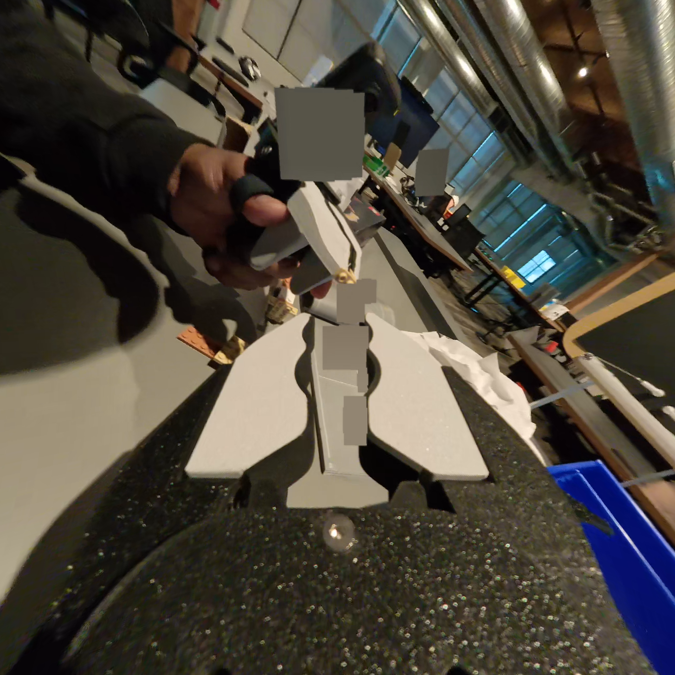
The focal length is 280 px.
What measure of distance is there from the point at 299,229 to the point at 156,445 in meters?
0.126

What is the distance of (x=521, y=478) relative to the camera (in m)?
0.062

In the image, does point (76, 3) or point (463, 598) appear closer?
point (463, 598)

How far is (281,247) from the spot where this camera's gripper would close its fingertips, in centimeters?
6.0

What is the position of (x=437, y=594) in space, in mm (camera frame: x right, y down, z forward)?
(15, 39, 43)

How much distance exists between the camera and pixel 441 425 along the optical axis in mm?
75

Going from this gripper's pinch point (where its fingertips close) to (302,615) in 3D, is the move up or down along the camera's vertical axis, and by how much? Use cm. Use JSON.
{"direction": "down", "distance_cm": 5.0}

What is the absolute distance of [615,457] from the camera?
1208mm

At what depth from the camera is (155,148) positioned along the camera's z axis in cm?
20.8

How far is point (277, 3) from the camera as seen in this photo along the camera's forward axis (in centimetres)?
491.7

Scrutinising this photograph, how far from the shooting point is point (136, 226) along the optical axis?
0.273m

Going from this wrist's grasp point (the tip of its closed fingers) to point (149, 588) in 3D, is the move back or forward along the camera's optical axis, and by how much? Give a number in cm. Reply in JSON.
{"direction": "back", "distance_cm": 10.1}

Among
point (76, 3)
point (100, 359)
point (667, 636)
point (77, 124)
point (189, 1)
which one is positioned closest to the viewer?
point (100, 359)

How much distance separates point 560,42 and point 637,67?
218.8 cm

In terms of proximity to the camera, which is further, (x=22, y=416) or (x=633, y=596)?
(x=633, y=596)

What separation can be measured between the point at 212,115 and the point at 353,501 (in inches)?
32.23

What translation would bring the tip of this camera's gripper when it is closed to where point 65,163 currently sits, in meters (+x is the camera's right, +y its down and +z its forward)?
(-0.203, -0.121, 0.068)

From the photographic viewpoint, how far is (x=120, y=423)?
16.2 centimetres

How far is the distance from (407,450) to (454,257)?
2795mm

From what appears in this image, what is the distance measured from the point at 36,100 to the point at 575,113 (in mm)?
6892

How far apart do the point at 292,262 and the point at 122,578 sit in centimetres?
19.4

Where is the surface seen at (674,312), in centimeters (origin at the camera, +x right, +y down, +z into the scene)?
(51.4, -3.9, 43.2)

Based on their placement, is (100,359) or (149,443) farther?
(100,359)

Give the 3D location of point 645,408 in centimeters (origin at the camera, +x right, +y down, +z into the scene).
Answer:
(43.6, 10.0, 40.0)

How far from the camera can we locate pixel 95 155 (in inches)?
8.05

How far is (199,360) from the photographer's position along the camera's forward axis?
21.9cm

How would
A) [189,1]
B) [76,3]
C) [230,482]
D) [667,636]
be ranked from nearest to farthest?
[230,482] < [667,636] < [76,3] < [189,1]
